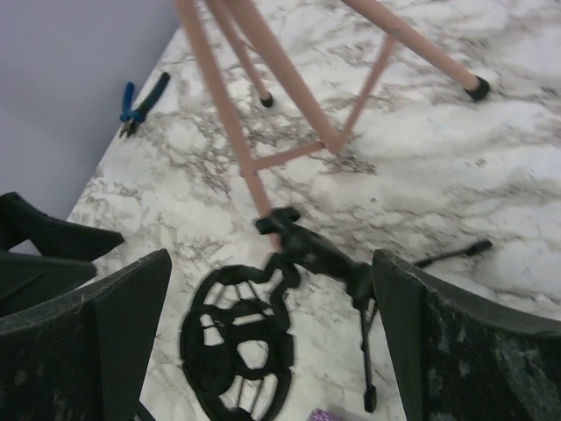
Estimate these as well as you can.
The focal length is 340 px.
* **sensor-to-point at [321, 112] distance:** 34.2cm
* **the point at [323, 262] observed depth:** 18.7cm
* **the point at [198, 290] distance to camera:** 23.1cm
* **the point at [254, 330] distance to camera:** 18.5cm
